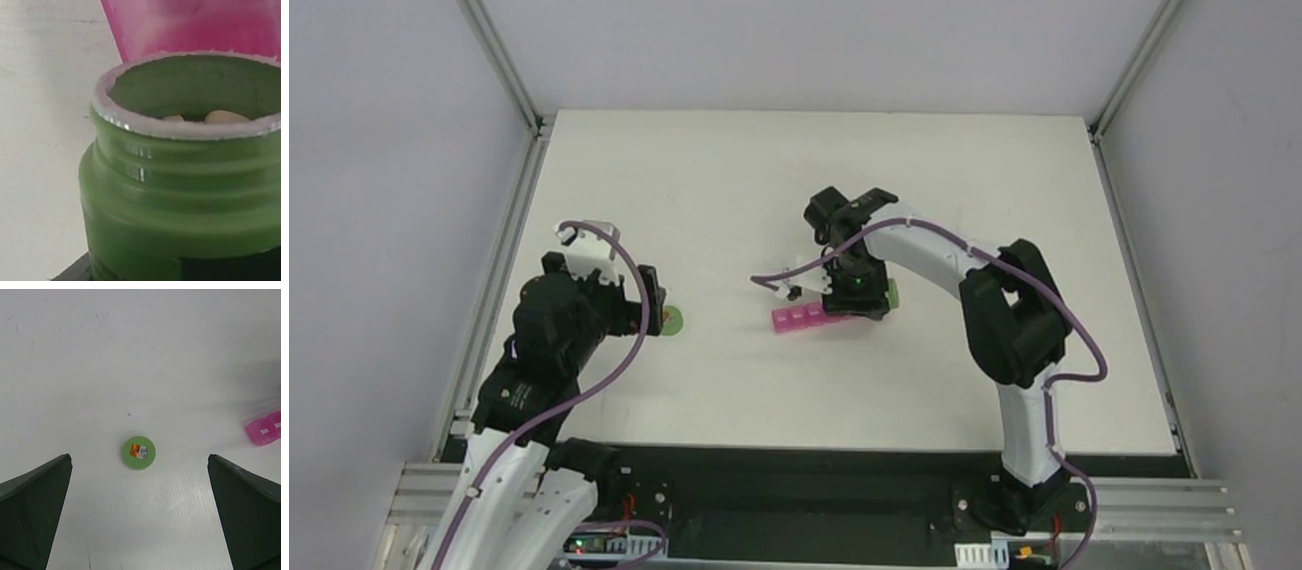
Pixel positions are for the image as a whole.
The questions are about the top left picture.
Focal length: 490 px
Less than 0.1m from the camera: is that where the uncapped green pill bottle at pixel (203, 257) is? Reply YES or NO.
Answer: YES.
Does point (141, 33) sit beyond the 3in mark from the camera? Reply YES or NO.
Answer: YES.
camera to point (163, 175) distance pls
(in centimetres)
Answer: It's 7.7cm away.
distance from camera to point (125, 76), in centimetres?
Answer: Point (125, 76) sits about 10.0cm away.
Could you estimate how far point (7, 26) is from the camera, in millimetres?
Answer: Roughly 135mm.
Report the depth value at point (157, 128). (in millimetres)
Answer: Maybe 75mm.
